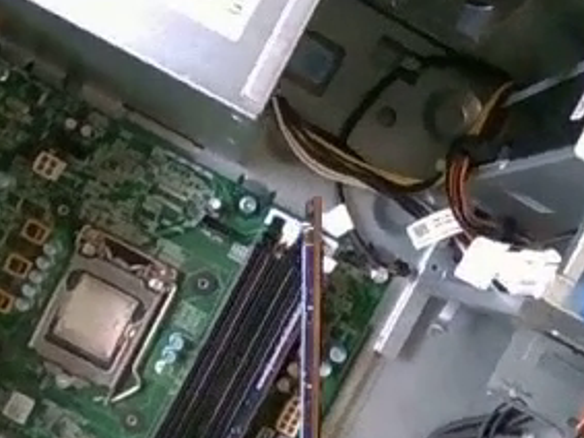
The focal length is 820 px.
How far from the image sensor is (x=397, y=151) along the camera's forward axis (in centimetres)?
41.2

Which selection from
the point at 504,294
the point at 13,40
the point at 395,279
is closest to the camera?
the point at 504,294

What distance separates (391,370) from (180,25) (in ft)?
0.75

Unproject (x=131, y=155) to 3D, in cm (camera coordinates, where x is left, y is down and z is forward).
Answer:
(7.7, -2.9, 38.9)

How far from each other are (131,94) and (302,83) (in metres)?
0.10

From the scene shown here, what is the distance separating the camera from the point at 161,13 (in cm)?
25.1

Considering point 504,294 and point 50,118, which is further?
point 50,118

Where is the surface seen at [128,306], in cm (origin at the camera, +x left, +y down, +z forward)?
(7.8, 4.2, 38.3)

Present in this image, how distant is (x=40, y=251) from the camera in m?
0.38

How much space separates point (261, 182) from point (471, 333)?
0.13 metres

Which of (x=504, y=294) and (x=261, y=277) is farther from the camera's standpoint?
(x=261, y=277)

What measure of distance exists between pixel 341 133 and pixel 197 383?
0.14 metres

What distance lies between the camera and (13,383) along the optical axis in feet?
1.25

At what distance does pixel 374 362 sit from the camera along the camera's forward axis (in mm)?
414

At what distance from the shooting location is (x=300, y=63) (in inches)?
15.99

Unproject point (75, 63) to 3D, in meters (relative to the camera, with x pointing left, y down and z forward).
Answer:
(0.092, -0.065, 0.349)

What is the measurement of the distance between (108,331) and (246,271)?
0.235ft

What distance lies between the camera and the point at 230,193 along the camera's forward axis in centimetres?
39.3

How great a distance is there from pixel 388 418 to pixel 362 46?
187 millimetres

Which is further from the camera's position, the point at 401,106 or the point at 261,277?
the point at 401,106

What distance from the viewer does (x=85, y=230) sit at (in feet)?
1.25

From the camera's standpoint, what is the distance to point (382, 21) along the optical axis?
41.1cm

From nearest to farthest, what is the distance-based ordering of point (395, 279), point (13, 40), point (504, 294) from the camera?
1. point (504, 294)
2. point (13, 40)
3. point (395, 279)
